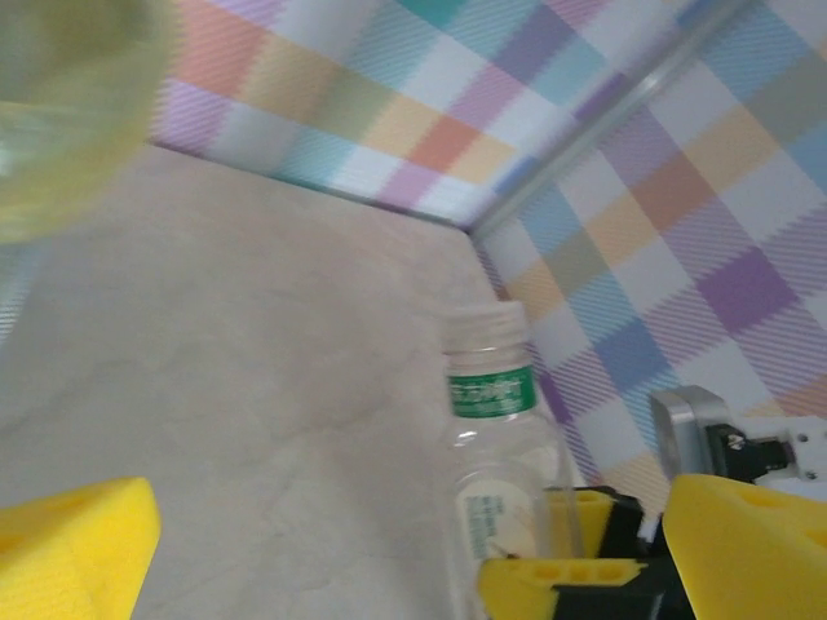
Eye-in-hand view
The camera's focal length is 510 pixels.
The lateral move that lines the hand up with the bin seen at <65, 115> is 9 cm left.
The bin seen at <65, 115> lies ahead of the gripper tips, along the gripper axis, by 8 cm.
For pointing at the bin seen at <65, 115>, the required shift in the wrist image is up.
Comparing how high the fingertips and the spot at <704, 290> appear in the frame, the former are lower.
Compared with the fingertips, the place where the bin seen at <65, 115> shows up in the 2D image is higher.
